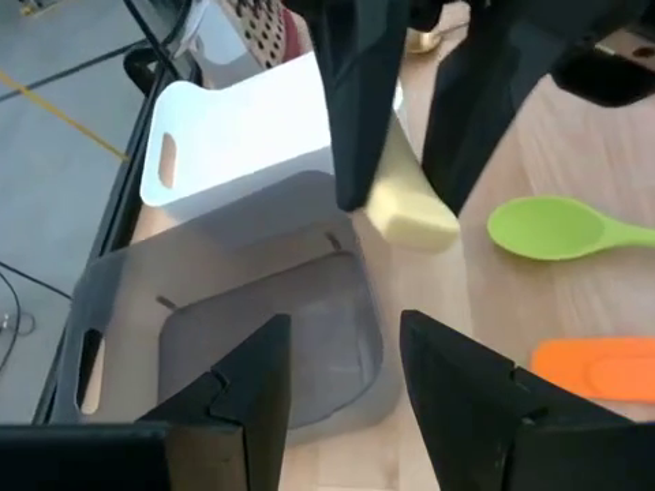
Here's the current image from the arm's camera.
[INFO] the green spoon depth along approach from the fingertips: 6.2 inches
[INFO] the green spoon lateral offset from the jaws: right: 5.4 inches
